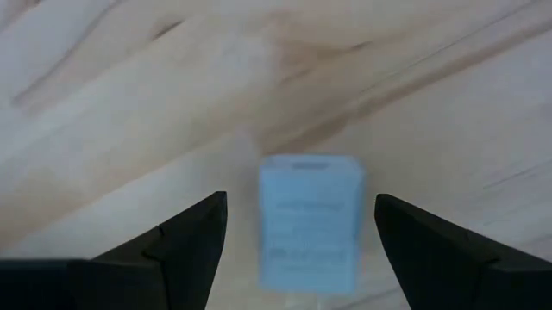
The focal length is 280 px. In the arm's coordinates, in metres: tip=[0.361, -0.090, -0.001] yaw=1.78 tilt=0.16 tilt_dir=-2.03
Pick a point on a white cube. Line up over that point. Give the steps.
White cube: pixel (311, 221)
Spot straight below the gripper: (303, 203)
Gap right in the image ≈ 0.003 m
Gap up in the image ≈ 0.000 m
Image right, in the arm's axes = (cos(yaw), sin(yaw)) = (cos(1.78), sin(1.78)) = (-0.208, 0.978)
Image up, in the arm's axes = (-sin(yaw), cos(yaw)) = (-0.978, -0.208)
Move = gap right · image right + gap up · image up = 0.003 · (-0.208, 0.978) + 0.000 · (-0.978, -0.208) = (-0.001, 0.003) m
Goal = tip + move = (0.361, -0.090) + (-0.001, 0.003) = (0.360, -0.087) m
Length of the move = √((-0.001)² + 0.003²) = 0.003 m
Lined up before the move (within 0.02 m)? 0.003 < 0.02, so yes
